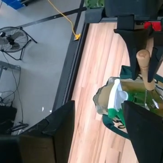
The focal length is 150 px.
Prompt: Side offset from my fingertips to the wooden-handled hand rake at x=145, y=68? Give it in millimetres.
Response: 69 right

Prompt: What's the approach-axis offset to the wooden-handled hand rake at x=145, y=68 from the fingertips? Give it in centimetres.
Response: 9.7

